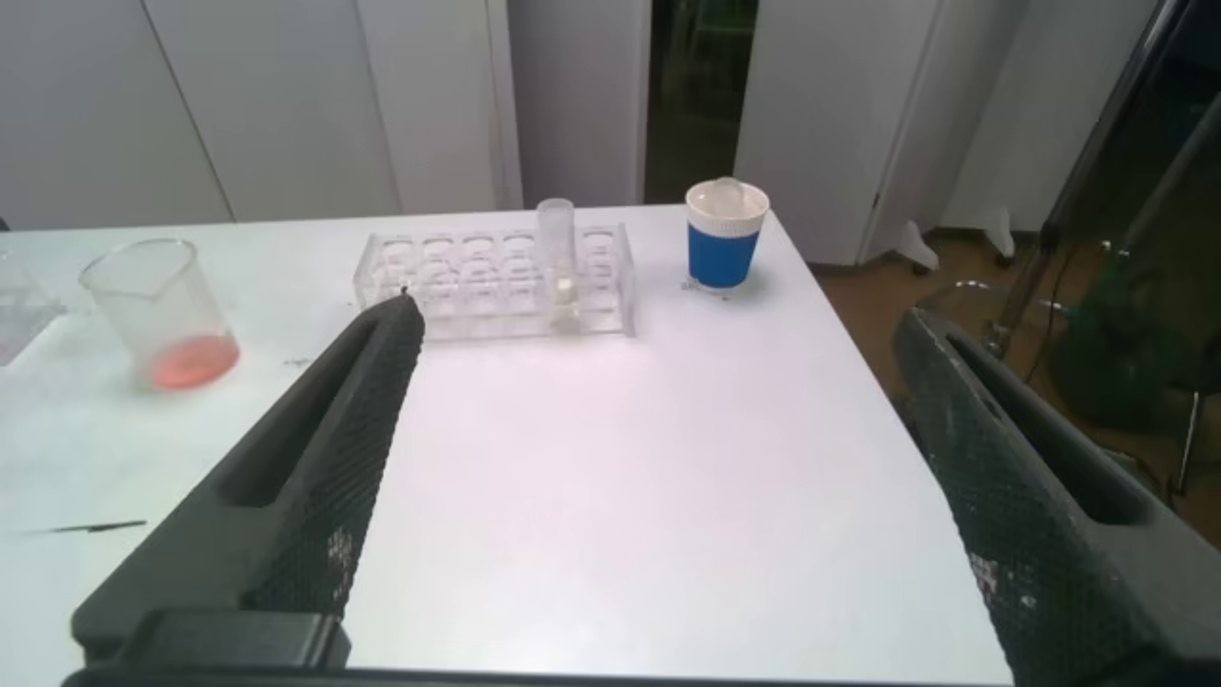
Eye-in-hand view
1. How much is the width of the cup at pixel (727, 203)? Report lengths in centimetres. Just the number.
6.3
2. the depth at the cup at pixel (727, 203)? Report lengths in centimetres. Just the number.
59.4
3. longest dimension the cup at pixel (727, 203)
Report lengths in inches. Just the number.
4.1
